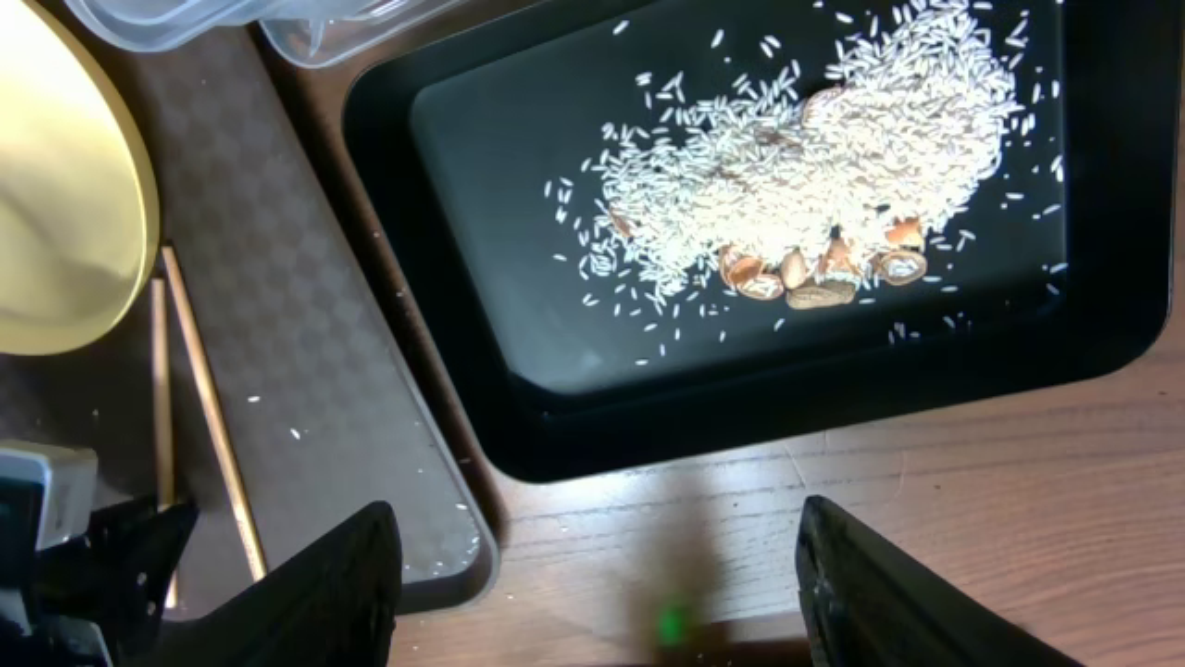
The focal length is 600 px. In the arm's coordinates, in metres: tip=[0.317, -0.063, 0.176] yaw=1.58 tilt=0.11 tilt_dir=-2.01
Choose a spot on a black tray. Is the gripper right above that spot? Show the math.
Black tray: at (474, 113)
Where the gripper would land: (630, 253)
Error right in the picture ≈ -0.067 m
Error up in the picture ≈ 0.059 m
Picture right, in the arm's axes = (cos(yaw), sin(yaw)) = (cos(1.58), sin(1.58)) = (-0.009, 1.000)
Picture up, in the arm's axes = (-sin(yaw), cos(yaw)) = (-1.000, -0.009)
Move = error right * picture right + error up * picture up = -0.067 * (-0.009, 1.000) + 0.059 * (-1.000, -0.009) = (-0.058, -0.068) m
Target = tip + move = (0.317, -0.063) + (-0.058, -0.068) = (0.259, -0.131) m
Length of the move = sqrt((-0.058)^2 + (-0.068)^2) = 0.089 m
Lined up (within 0.02 m)? 0.089 >= 0.02, so no
